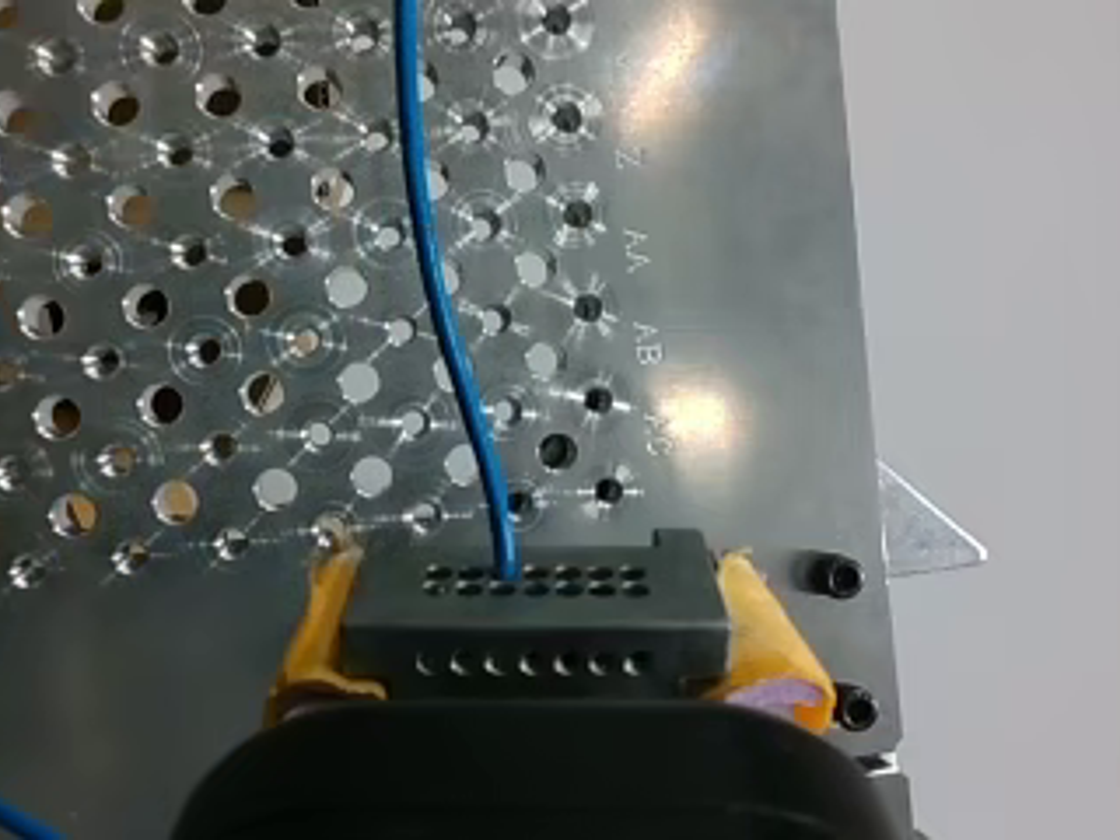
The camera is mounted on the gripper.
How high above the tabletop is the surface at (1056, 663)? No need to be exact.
approx. 0.00 m

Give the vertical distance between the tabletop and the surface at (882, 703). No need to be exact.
approx. 0.02 m

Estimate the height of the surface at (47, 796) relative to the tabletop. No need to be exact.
approx. 0.02 m

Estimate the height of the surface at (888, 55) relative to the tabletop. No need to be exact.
approx. 0.00 m

